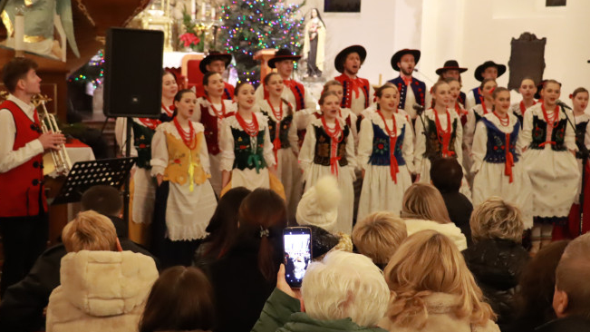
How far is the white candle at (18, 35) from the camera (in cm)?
878.9
